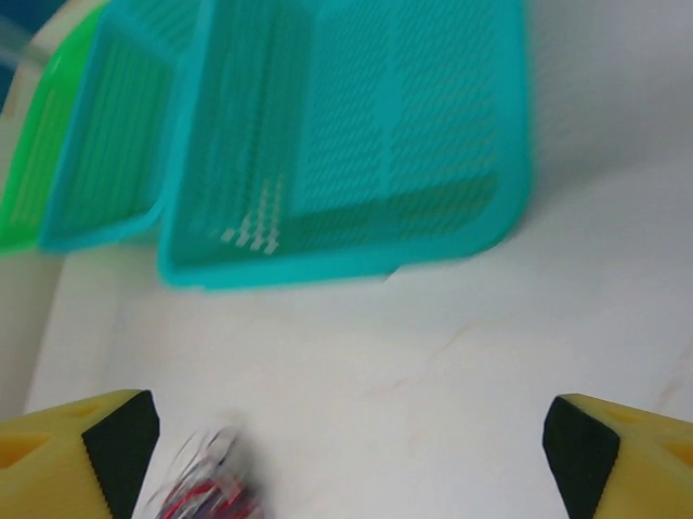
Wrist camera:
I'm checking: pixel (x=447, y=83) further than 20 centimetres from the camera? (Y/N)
Y.
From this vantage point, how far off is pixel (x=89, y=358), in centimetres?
56.1 centimetres.
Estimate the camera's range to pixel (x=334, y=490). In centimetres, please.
29.4 centimetres.
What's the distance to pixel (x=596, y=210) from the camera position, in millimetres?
239 millimetres.
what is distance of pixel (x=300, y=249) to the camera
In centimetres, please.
36.4 centimetres.
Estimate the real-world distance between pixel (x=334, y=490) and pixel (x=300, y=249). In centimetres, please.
18.6 centimetres.
